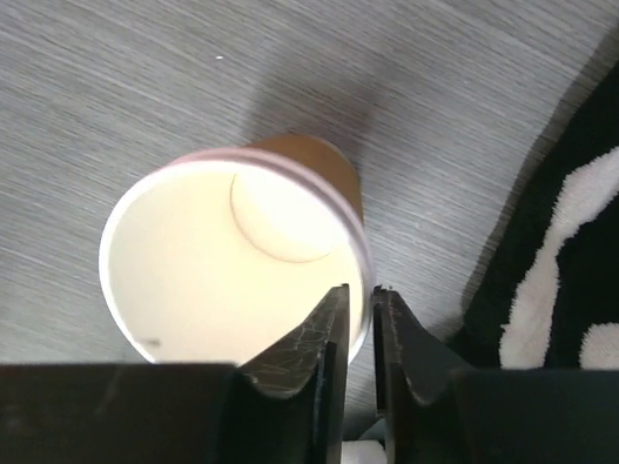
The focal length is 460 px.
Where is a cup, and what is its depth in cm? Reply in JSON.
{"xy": [222, 248], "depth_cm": 21.5}
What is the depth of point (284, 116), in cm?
22.6
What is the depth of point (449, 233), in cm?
24.9
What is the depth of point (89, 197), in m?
0.247
